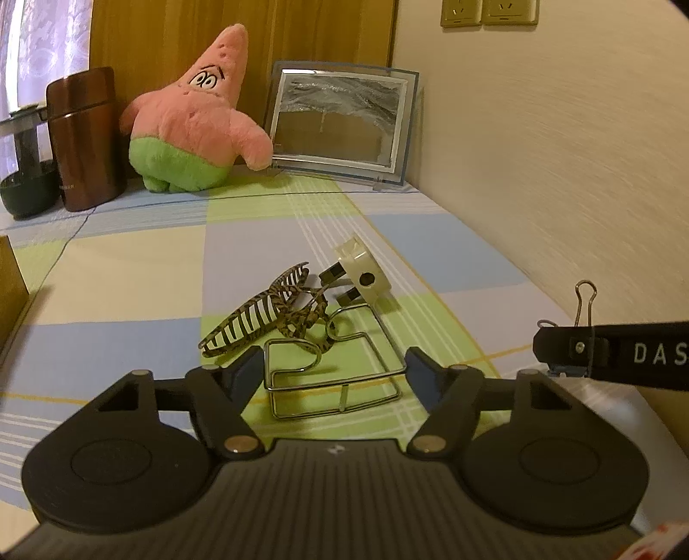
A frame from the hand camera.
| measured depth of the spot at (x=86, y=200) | 33.3 cm |
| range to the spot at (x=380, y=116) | 40.5 cm |
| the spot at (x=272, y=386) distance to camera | 16.3 cm |
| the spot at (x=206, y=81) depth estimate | 34.3 cm |
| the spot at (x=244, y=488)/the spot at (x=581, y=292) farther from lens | the spot at (x=581, y=292) |
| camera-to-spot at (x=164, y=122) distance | 30.8 cm |
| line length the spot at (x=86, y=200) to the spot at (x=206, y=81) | 22.7 cm |
